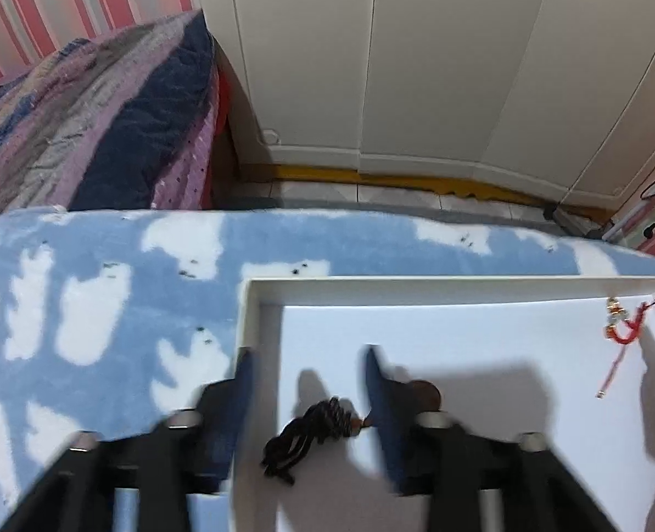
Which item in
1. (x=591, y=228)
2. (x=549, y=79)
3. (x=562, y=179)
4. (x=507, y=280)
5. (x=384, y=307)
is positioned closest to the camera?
(x=507, y=280)

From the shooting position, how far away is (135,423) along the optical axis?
0.481 ft

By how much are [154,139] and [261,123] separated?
0.445 metres

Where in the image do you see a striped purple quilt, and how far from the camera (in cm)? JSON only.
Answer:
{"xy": [61, 126], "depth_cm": 58.3}

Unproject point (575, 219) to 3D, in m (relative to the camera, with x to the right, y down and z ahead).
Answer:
(1.003, -0.190, 1.094)

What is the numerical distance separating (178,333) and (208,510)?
0.098m

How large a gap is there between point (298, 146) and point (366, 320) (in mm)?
932

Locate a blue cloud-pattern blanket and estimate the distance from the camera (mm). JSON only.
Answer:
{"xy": [87, 307], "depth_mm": 172}

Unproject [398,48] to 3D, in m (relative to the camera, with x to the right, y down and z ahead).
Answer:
(0.181, -0.529, 0.690)

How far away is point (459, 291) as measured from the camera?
167mm

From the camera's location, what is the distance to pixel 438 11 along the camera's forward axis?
1.916 ft

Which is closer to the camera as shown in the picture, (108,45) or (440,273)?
(440,273)

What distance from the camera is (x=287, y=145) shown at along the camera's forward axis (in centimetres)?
100.9

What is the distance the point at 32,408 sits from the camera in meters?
0.139

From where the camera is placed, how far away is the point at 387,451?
7.2cm

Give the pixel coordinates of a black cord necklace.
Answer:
(314, 431)

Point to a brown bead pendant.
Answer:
(426, 393)

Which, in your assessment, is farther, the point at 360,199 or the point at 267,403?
the point at 360,199

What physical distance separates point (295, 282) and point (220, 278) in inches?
2.13

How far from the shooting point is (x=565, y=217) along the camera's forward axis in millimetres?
1092

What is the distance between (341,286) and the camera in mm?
161

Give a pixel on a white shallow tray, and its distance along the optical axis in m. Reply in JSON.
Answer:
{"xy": [253, 318], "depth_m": 0.160}
